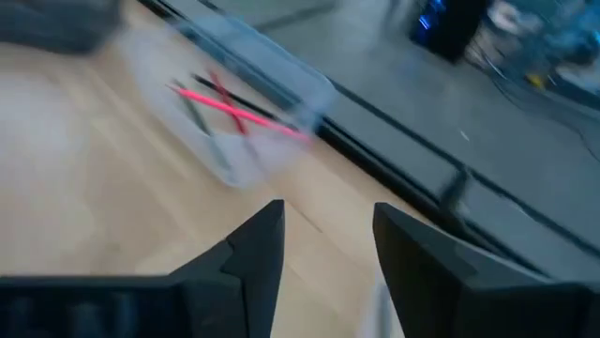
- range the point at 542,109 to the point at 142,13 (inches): 98.7
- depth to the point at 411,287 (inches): 3.1
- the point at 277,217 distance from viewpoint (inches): 3.7
